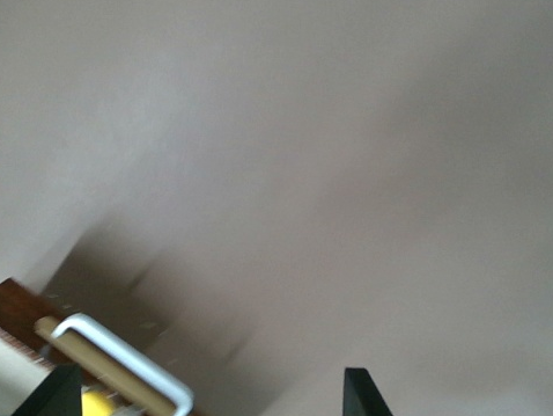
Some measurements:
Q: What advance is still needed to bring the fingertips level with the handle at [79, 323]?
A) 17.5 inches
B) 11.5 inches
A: B)
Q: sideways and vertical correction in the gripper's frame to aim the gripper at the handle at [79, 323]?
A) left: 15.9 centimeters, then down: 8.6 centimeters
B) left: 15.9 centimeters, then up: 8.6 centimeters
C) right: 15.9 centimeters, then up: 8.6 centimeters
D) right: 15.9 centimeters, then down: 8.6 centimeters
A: A)
